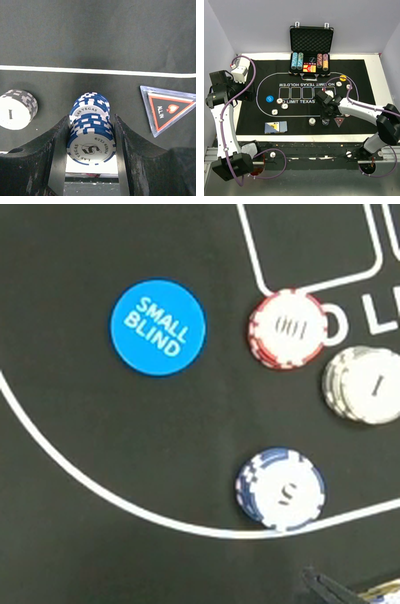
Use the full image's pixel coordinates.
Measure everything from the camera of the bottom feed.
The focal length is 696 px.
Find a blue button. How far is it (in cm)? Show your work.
Location: (158, 328)
Edges: (158, 280), (158, 376)
Apparent span = 376 - 280 = 96 px
Actual span ≈ 5.1 cm
Distance from the camera = focal length * actual span / apparent span = 696 * 5.1 / 96 = 37.0 cm
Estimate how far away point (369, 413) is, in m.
0.37
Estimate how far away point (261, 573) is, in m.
0.38
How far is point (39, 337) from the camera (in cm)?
36.8
